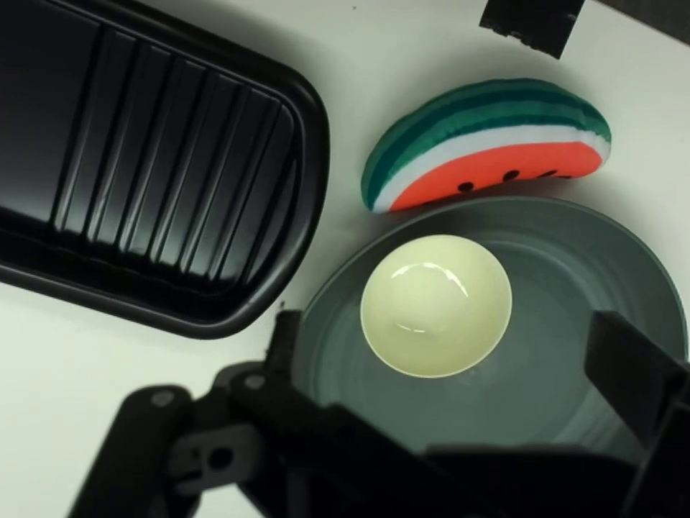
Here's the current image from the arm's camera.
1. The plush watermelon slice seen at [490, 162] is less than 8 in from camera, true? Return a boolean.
False
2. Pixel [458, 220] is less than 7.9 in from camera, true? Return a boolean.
False
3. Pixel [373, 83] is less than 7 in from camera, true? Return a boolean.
False
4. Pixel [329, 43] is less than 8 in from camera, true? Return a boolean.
False
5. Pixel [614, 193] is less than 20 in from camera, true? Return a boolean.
True
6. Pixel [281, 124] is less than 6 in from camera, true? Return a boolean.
False
